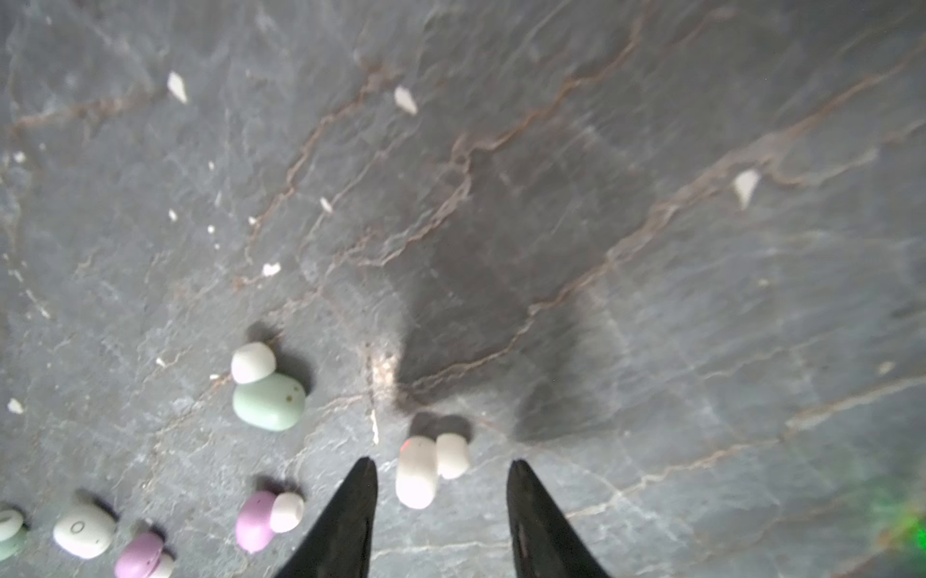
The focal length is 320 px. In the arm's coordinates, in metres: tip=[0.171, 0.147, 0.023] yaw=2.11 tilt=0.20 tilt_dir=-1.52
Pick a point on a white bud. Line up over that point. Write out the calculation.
White bud: pixel (415, 473)
Going straight down, the gripper lands at: (447, 437)
Offset right in the picture: about -0.008 m
Offset up in the picture: about -0.006 m
Picture right, in the arm's axes = (cos(yaw), sin(yaw)) = (cos(2.11), sin(2.11)) = (-0.513, 0.858)
Picture up, in the arm's axes = (-sin(yaw), cos(yaw)) = (-0.858, -0.513)
Move = offset right * picture right + offset up * picture up = -0.008 * (-0.513, 0.858) + (-0.006) * (-0.858, -0.513) = (0.009, -0.004) m
New position = tip + move = (0.171, 0.147) + (0.009, -0.004) = (0.180, 0.143) m
Distance to move = sqrt(0.009^2 + (-0.004)^2) = 0.010 m
Already lined up (within 0.02 m)? 0.010 < 0.02, so yes
